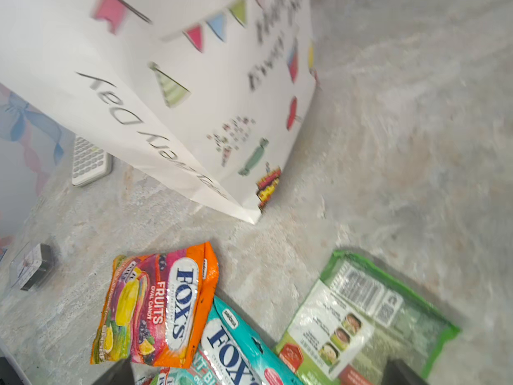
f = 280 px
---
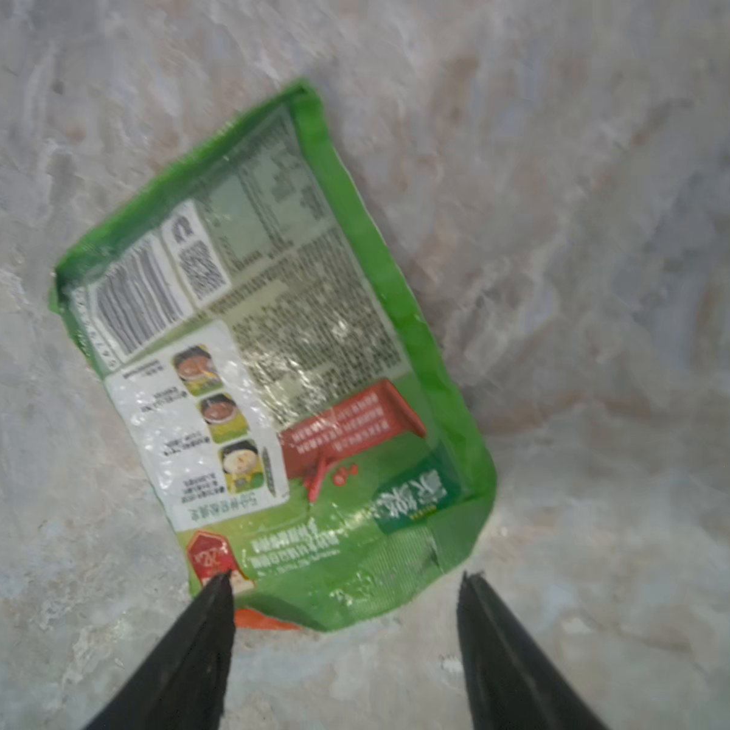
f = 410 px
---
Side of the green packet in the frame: left.
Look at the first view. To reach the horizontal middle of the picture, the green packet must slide left.
